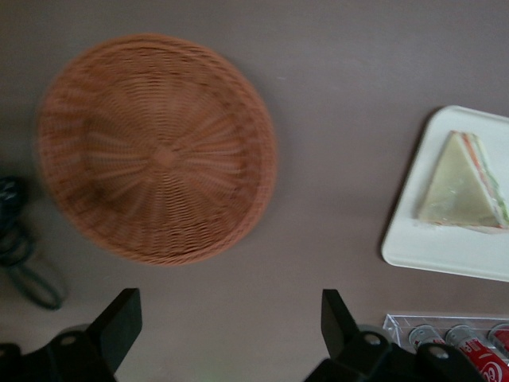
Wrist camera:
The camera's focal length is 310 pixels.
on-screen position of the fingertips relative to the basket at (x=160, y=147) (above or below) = below
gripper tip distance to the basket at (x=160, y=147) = 30.3 cm
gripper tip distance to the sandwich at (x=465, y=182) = 44.5 cm
